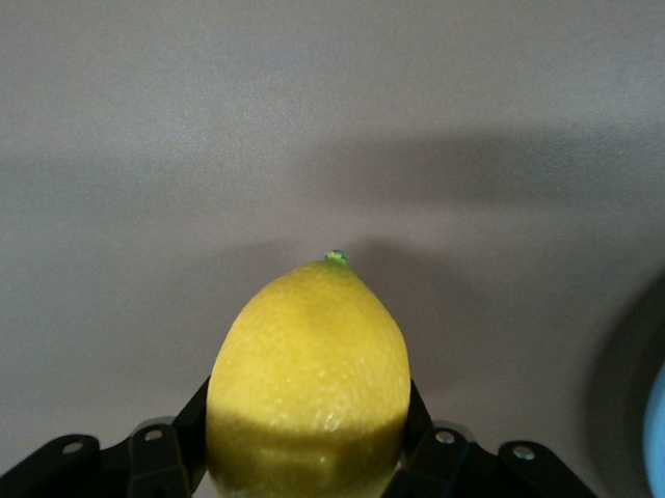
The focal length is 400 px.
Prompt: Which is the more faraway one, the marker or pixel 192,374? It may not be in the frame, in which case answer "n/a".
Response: n/a

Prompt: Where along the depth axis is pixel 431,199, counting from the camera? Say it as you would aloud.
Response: nineteen centimetres

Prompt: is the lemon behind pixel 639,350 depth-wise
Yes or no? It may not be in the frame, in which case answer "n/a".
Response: no

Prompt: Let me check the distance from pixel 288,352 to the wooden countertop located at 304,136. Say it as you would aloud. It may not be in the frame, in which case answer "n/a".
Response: n/a

